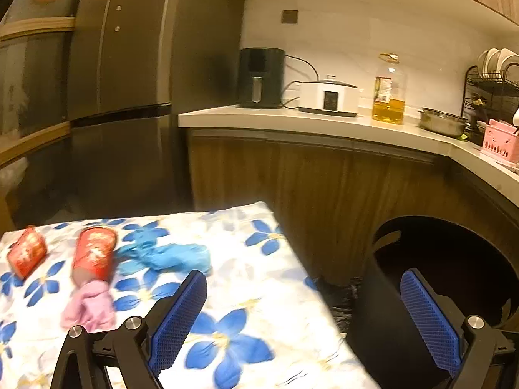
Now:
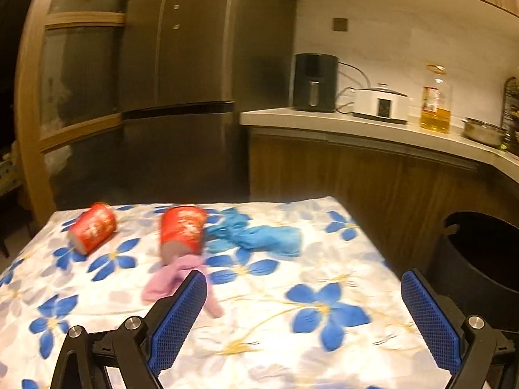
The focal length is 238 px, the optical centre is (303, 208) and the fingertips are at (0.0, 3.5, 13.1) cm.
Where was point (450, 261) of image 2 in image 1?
[375, 281]
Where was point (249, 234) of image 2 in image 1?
[157, 253]
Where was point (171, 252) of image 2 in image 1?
[81, 277]
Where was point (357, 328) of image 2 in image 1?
[258, 366]
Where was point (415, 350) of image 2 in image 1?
out of view
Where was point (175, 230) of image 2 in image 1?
[83, 256]
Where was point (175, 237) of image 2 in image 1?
[82, 263]
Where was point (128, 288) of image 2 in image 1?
[51, 314]
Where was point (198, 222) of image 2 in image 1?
[105, 244]
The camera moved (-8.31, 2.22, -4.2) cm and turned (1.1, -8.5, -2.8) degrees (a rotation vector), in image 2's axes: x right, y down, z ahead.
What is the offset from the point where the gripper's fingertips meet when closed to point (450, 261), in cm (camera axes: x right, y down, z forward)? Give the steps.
Same point in image 1: (375, 281)
Lens distortion: too large to triangulate
Depth by eye ≈ 25.6 cm
Right of the camera ≈ 18.7 cm
Down from the camera ≈ 6.8 cm
Offset = (right, down, depth) − fingertips = (18.7, 6.8, 25.6) − (0.0, 3.5, 13.1) = (18.7, 3.3, 12.5) cm
Between the fingers? no
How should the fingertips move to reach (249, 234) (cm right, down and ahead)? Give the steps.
Same point in image 1: (157, 253)
Lens distortion: too large to triangulate
Depth by eye ≈ 35.0 cm
Right of the camera = (x − centre x) × depth / focal length = (249 − 303) × 35.0 / 238 = -7.9 cm
Down from the camera = (y − centre y) × depth / focal length = (234 − 208) × 35.0 / 238 = 3.8 cm
Offset = (right, down, depth) − fingertips = (-7.9, 3.8, 35.0) − (0.0, 3.5, 13.1) = (-7.9, 0.3, 21.9) cm
Between the fingers? no
